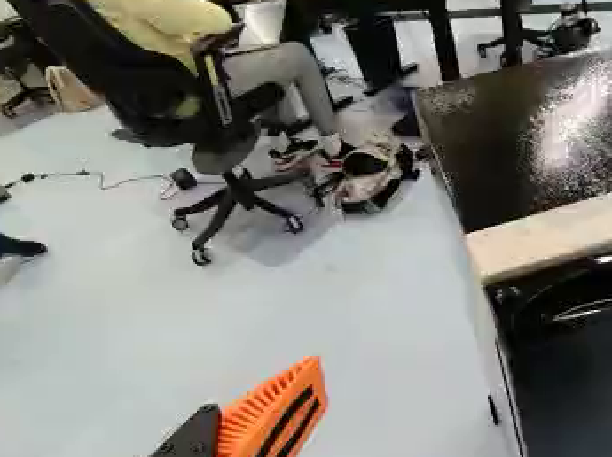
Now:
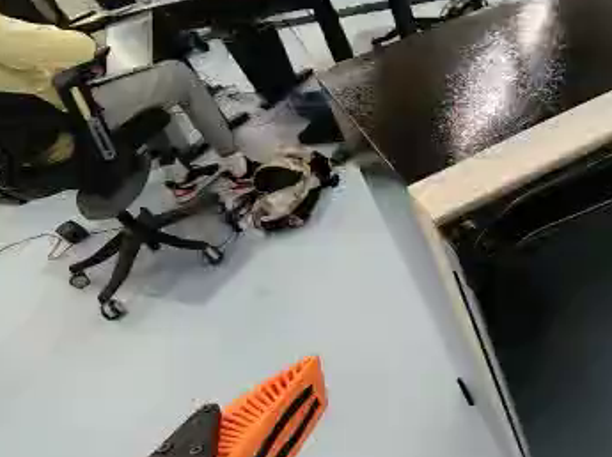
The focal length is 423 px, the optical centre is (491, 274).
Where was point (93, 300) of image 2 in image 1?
[187, 244]
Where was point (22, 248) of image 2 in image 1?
[138, 185]
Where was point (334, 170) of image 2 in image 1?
[416, 165]
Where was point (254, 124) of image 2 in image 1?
[356, 108]
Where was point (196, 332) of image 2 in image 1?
[265, 292]
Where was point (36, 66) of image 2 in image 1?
[179, 31]
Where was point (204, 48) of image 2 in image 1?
[327, 31]
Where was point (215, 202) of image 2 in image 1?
[306, 176]
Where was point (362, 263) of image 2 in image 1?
[424, 259]
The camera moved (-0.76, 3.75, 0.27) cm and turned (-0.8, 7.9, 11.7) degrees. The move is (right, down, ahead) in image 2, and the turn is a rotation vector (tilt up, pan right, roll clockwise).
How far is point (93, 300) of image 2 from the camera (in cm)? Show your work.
Match in image 1: (187, 244)
Lens distortion: too large to triangulate
Estimated depth ≈ 175.5 cm
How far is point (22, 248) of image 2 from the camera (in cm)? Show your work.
Match in image 1: (138, 185)
Lens distortion: too large to triangulate
Estimated depth ≈ 229.1 cm
